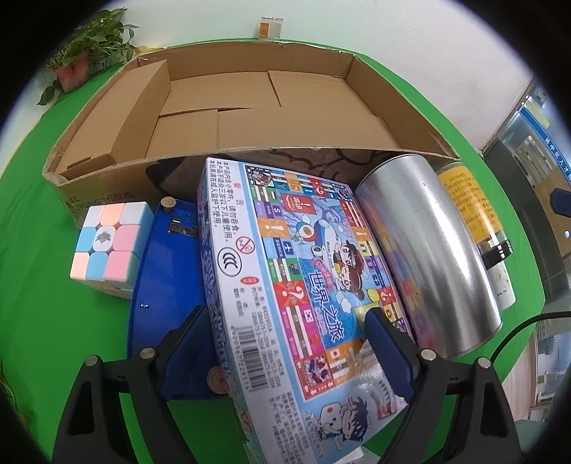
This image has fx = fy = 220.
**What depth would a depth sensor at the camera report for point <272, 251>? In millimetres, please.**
Approx. 117 mm

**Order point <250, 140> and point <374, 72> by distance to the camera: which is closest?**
Point <250, 140>

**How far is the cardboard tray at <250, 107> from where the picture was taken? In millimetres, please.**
Approx. 267 mm

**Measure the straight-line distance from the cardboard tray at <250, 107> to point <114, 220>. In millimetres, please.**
Approx. 245 mm

